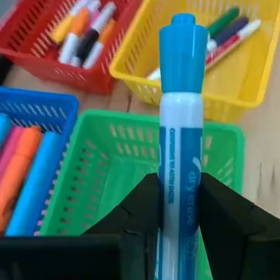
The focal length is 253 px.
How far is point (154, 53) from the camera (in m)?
0.249
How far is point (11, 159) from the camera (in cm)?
20.9
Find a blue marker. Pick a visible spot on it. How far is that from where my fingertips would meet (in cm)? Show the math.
Where the fingertips would meet: pixel (179, 186), depth ≈ 11.0 cm
Blue marker: pixel (180, 133), depth ≈ 8.6 cm
Forward = object depth - fingertip depth = 8.6 - 11.0 = -2.4 cm
Right of the fingertips ≈ -0.2 cm
Down from the fingertips ≈ -2.2 cm
Total distance = √(forward² + right² + down²) = √((-2.4)² + (-0.2)² + (-2.2)²) = 3.3 cm
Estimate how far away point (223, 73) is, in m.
0.242
